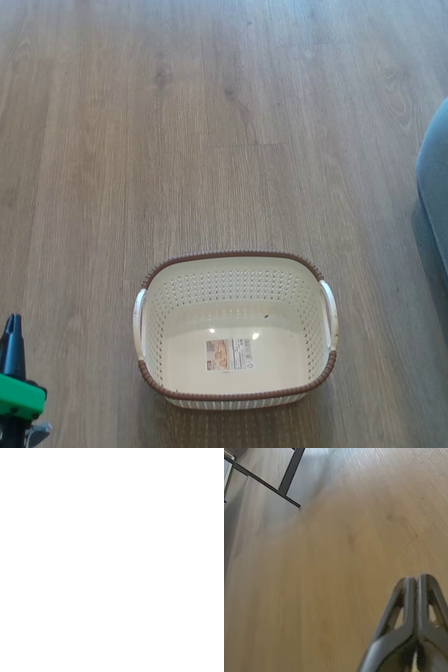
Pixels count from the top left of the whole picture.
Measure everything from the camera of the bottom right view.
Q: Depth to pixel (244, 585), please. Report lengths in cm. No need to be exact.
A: 164 centimetres.
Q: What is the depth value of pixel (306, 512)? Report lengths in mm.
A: 1477 millimetres.
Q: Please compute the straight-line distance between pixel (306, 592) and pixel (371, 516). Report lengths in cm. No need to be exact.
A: 34 centimetres.
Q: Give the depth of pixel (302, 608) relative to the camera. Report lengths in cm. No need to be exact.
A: 113 centimetres.
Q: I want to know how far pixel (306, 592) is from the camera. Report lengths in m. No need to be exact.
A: 1.16 metres.
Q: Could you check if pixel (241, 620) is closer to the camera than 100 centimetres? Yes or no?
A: No.
